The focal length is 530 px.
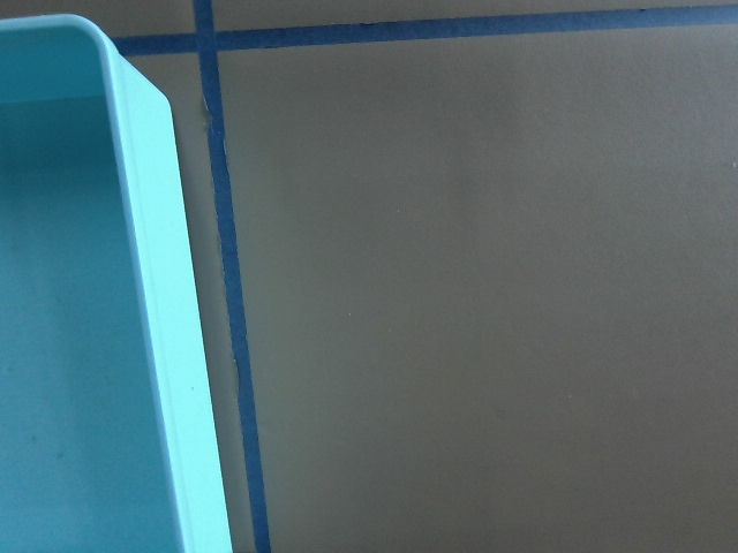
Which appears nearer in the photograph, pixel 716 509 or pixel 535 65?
pixel 535 65

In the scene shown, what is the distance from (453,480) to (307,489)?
3.74 inches

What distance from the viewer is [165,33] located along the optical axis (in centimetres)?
29.3

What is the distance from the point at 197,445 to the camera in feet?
0.904

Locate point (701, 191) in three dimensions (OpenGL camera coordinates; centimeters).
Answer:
(20.2, 5.1, -32.5)

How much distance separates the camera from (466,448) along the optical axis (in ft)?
1.130

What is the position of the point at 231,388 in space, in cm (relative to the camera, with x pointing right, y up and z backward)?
(-8.6, -7.0, -32.9)

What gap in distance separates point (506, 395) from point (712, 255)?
15.5cm

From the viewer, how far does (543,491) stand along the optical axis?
1.156ft

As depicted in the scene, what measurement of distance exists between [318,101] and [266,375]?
16.6cm

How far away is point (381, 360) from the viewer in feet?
1.087

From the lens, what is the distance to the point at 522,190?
1.045ft

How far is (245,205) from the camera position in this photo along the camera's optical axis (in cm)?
31.1

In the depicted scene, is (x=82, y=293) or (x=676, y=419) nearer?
(x=82, y=293)

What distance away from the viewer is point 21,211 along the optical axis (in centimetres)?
30.0

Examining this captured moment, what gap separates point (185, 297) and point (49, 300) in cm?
9.1

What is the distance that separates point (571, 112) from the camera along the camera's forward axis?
1.025 ft

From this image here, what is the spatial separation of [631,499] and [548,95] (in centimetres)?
27.0

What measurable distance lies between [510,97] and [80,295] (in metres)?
0.275

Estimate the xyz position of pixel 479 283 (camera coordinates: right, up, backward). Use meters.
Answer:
(0.067, -0.006, -0.327)

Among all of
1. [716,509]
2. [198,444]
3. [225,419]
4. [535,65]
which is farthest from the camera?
[716,509]

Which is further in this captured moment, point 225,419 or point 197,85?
point 225,419

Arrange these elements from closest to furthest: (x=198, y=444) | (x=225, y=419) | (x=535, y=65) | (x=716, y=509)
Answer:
(x=198, y=444), (x=535, y=65), (x=225, y=419), (x=716, y=509)
